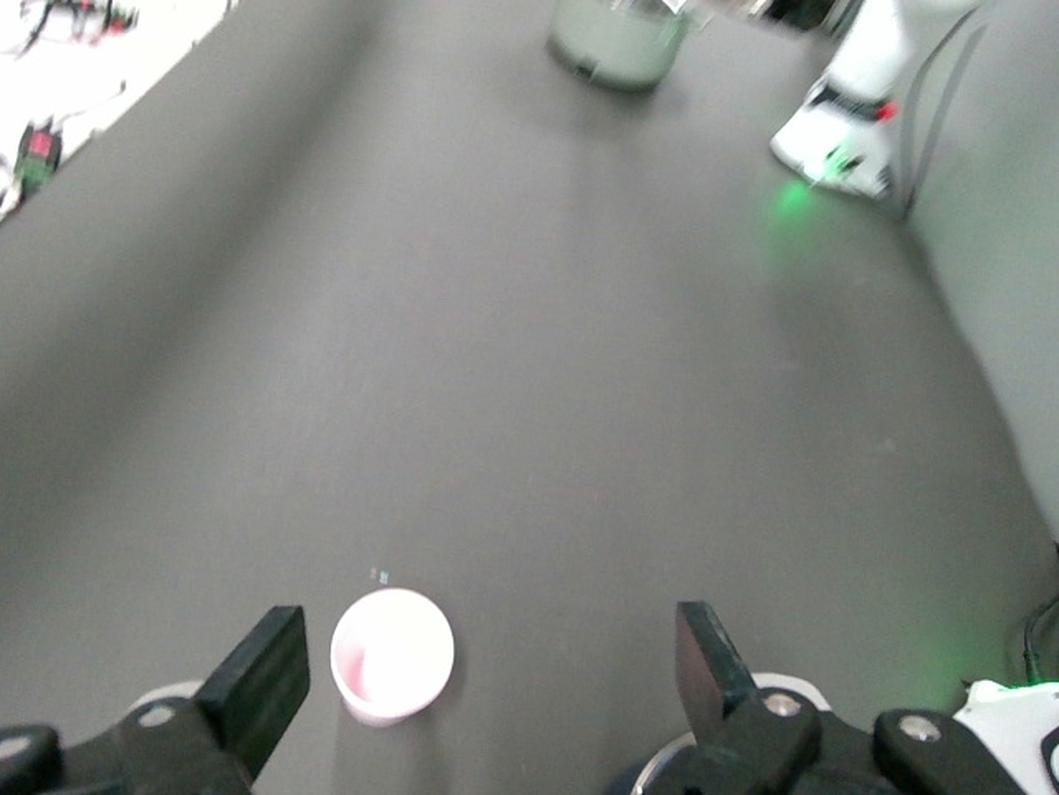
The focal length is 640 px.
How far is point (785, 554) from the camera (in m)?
0.637
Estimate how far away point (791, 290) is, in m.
0.922
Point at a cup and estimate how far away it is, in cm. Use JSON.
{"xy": [391, 645], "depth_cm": 43.0}
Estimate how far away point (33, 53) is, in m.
0.780
